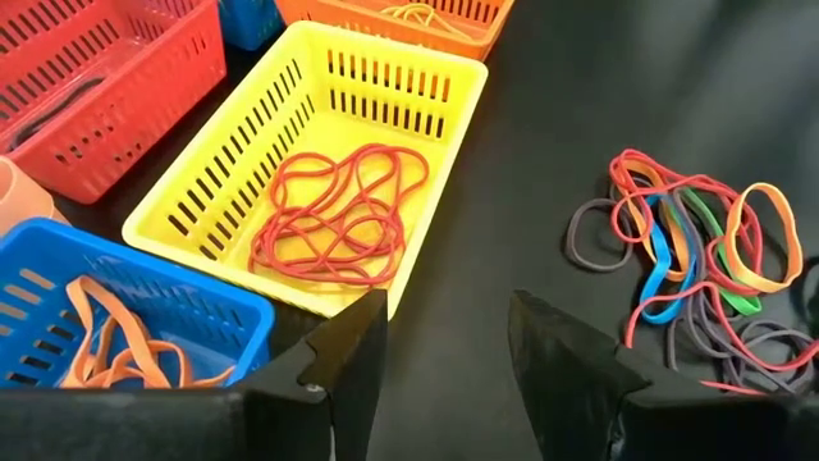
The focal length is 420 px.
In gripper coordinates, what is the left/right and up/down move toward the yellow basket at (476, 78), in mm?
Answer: right: 22 mm, up: 58 mm
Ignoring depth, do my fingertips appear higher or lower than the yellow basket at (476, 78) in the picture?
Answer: lower
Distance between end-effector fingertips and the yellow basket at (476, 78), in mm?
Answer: 146 mm
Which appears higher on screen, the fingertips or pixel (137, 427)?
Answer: the fingertips
